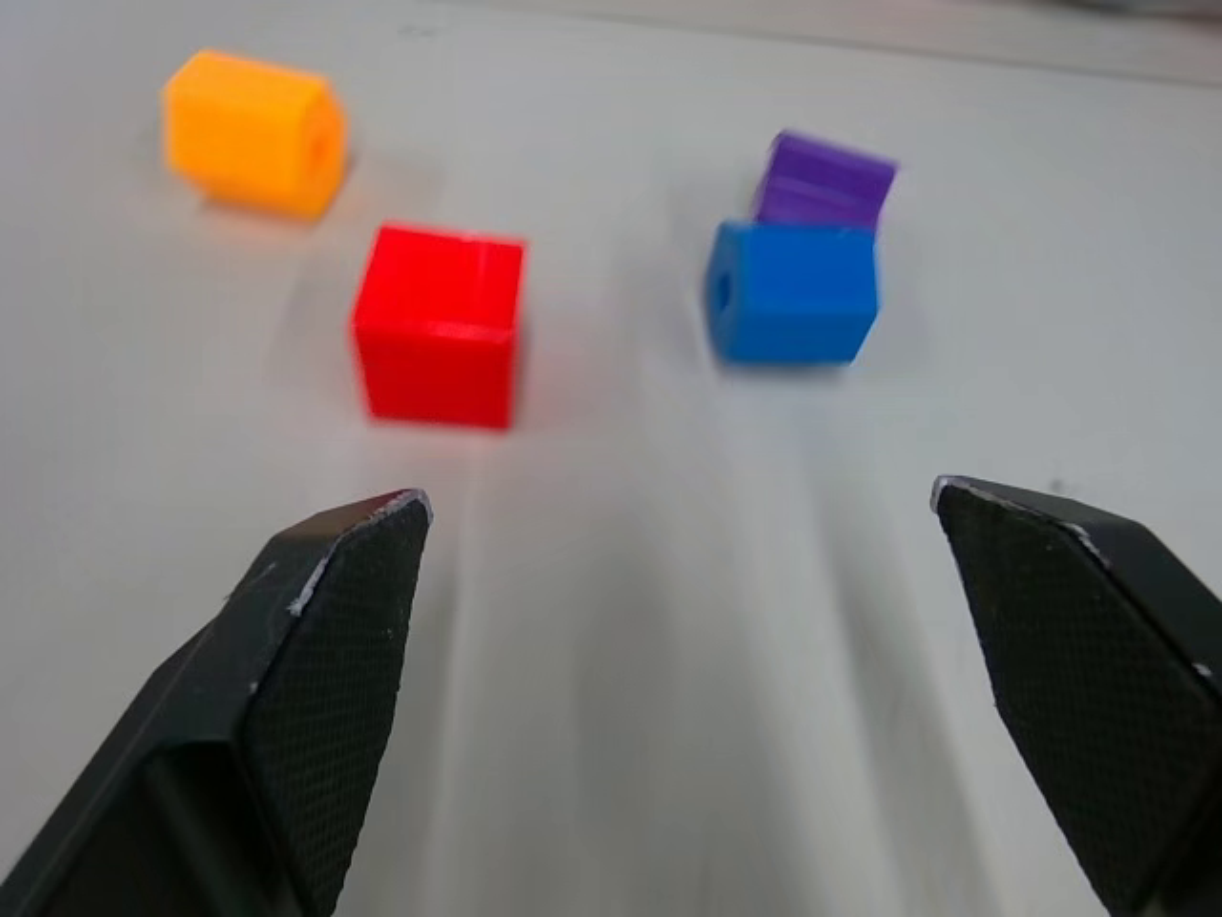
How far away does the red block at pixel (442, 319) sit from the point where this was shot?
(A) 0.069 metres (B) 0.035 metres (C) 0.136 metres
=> C
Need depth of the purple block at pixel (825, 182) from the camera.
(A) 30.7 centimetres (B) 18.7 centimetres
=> B
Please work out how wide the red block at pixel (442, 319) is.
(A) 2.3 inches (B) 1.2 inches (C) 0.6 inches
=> B
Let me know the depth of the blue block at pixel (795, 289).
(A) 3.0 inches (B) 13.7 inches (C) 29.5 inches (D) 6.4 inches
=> D
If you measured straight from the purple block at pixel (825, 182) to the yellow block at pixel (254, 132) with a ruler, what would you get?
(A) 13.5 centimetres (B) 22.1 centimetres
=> A
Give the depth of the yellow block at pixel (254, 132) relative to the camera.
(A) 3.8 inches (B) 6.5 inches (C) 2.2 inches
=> B
